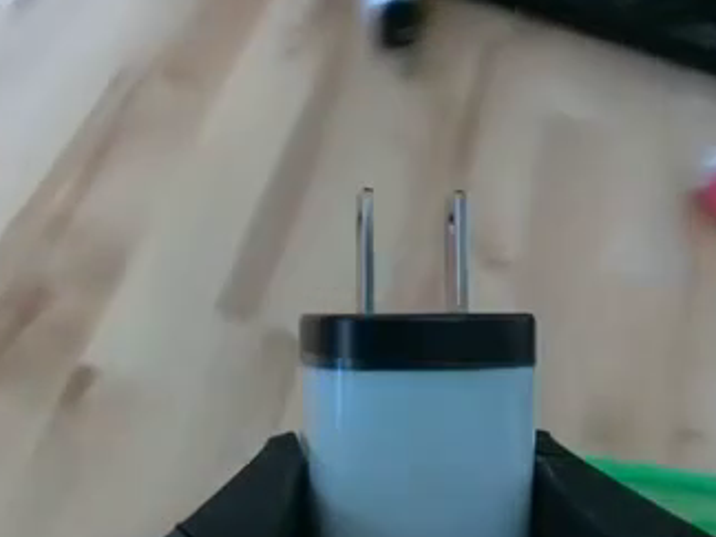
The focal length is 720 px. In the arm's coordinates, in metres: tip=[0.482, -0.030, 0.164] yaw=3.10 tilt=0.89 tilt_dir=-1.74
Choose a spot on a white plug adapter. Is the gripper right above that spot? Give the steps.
White plug adapter: pixel (418, 454)
Where the gripper would land: (410, 463)
Error right in the picture ≈ -0.005 m
Error up in the picture ≈ -0.009 m
Picture right, in the arm's axes = (cos(yaw), sin(yaw)) = (cos(3.10), sin(3.10)) = (-0.999, 0.042)
Picture up, in the arm's axes = (-sin(yaw), cos(yaw)) = (-0.042, -0.999)
Move = error right · picture right + error up · picture up = -0.005 · (-0.999, 0.042) + (-0.009) · (-0.042, -0.999) = (0.005, 0.009) m
Target = tip + move = (0.482, -0.030) + (0.005, 0.009) = (0.487, -0.021) m
Distance to move = √(0.005² + 0.009²) = 0.010 m
Lined up (within 0.02 m)? 0.010 < 0.02, so yes
